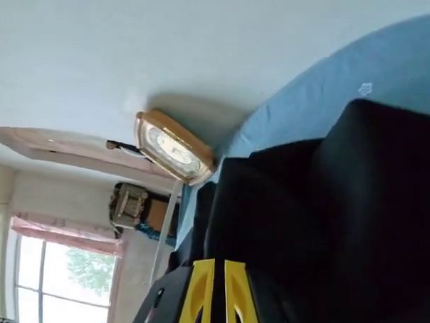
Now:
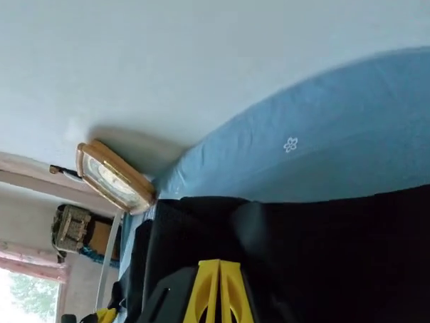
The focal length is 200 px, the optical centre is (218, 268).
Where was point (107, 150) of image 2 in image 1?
[166, 118]
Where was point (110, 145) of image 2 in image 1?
[170, 112]
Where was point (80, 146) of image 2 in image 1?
[138, 115]
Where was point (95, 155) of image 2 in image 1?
[154, 122]
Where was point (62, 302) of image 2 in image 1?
[117, 276]
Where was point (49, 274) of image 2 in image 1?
[106, 249]
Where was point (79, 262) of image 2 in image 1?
[135, 238]
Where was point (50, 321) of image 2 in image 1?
[104, 296]
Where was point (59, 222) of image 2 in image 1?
[116, 200]
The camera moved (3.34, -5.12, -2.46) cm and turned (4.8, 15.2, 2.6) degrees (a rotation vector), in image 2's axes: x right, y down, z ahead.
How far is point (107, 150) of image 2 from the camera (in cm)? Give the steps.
In image 1: (166, 118)
Lens distortion: too large to triangulate
Depth ≈ 55.2 cm
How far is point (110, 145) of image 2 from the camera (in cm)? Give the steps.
In image 1: (170, 112)
Lens distortion: too large to triangulate
Depth ≈ 55.9 cm
